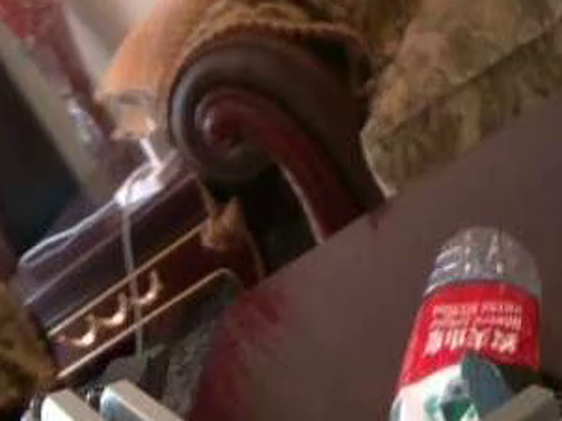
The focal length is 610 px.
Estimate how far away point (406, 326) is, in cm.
45.5
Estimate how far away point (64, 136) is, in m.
2.328
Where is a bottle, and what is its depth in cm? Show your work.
Position in the image: (479, 304)
Edge pixels: (416, 323), (539, 354)
Size in pixels = √((539 - 416)² + (354 - 323)²) = 127 px
Real size ≈ 6.9 cm
Distance from the camera = focal length × real size / size in pixels = 610 × 6.9 / 127 = 33.1 cm
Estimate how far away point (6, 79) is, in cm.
225.2
